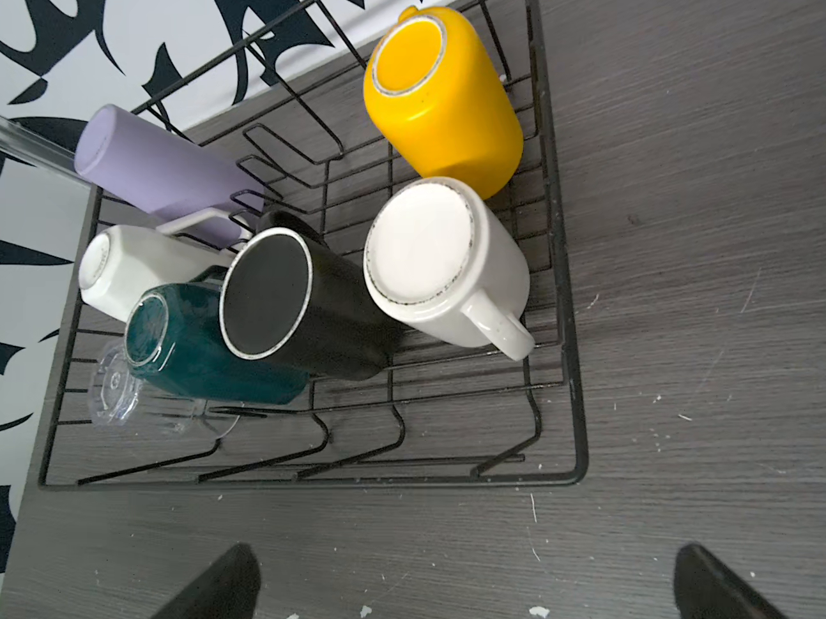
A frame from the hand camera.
> One statement says the teal mug near (178, 354) is right of the image centre; another says it is left. Which should be accepted, the first or the second?
The second
> If I exchange the positions of the teal mug near (178, 354) and the plain white mug near (446, 272), which way does the plain white mug near (446, 272) travel in this photo, left or right?
Left
> If objects were handed over in order from the top of the image to the bottom, which of the teal mug near (178, 354) or the yellow mug near (438, 104) would be handed over first?
The yellow mug
